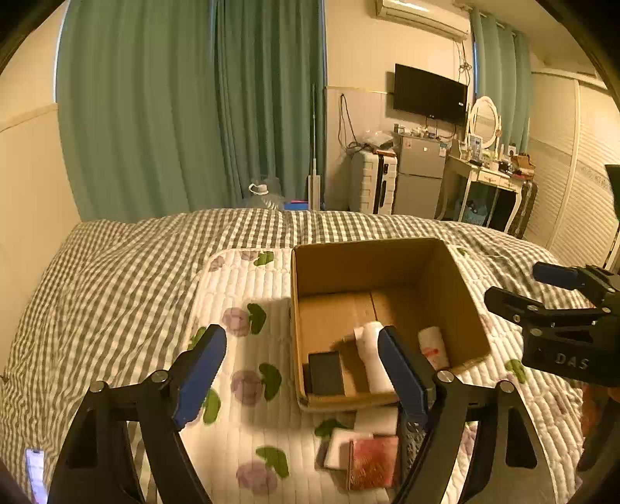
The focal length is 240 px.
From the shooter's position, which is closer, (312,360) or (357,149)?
(312,360)

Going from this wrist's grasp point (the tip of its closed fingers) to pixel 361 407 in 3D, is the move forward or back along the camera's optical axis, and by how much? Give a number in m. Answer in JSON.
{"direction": "forward", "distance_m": 0.106}

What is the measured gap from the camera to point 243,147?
191.3 centimetres

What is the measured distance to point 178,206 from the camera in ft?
4.116

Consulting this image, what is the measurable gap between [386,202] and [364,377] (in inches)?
65.13

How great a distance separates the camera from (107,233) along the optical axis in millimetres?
515

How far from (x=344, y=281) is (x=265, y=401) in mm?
203

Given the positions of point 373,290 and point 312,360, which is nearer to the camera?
point 312,360

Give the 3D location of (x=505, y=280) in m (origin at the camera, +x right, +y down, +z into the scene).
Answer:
(0.385, 0.028, 0.328)

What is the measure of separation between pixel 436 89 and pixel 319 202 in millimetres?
1575

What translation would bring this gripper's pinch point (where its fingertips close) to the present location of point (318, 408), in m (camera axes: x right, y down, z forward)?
(0.017, 0.109, 0.079)

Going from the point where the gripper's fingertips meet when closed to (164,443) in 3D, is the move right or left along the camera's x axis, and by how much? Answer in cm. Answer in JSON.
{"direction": "left", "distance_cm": 3.9}

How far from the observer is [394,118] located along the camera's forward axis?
1633mm

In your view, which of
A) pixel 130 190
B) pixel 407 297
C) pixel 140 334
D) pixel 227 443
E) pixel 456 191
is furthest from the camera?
pixel 456 191

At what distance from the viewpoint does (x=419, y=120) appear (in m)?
1.600

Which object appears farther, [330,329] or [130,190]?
[130,190]

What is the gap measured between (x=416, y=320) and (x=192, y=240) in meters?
0.440

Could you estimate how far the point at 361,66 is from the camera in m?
1.409

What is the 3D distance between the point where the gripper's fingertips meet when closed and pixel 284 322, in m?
0.217

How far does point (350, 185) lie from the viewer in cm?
201.7

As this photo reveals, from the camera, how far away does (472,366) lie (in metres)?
0.190

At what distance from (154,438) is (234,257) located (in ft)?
1.263

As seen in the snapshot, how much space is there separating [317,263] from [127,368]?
0.276 meters

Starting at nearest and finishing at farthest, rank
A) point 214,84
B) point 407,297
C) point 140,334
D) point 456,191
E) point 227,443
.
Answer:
point 227,443, point 140,334, point 407,297, point 214,84, point 456,191

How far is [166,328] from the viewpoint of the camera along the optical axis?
0.856 feet

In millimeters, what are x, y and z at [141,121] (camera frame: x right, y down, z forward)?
(-779, -702, 806)

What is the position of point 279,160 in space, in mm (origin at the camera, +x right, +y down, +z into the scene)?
(-198, -939, 1997)
